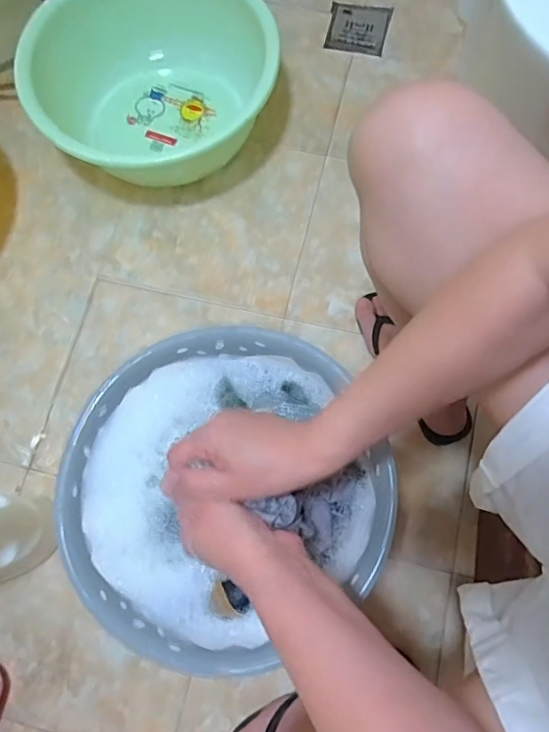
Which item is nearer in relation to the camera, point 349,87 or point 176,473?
point 176,473

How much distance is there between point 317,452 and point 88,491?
0.23 m

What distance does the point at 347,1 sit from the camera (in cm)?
90.9

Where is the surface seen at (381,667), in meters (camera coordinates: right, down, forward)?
(0.060, 0.168, 0.284)

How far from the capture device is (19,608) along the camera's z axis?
621 millimetres

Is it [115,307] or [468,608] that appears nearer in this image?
[468,608]

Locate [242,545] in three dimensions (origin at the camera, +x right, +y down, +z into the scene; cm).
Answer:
(-2.1, 11.9, 34.5)

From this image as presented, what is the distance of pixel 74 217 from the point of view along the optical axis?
2.496 feet

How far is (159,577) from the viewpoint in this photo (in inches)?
17.93

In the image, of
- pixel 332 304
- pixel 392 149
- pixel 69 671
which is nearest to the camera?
pixel 392 149

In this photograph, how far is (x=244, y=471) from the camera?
366mm

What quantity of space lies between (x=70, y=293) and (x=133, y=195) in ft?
0.58

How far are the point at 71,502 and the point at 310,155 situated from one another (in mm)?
608

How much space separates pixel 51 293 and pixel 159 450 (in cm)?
37.3

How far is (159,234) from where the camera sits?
758 mm

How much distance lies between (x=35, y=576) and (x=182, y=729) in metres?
0.25

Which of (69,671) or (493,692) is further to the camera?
(69,671)

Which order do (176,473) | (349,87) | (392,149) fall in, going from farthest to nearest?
1. (349,87)
2. (176,473)
3. (392,149)

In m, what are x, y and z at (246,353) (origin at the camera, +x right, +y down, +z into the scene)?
(-0.026, -0.012, 0.506)

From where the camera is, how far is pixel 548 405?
369 mm

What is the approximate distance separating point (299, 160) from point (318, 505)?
1.823 ft

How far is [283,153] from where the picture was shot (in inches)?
31.48

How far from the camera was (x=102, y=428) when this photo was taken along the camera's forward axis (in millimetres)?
486
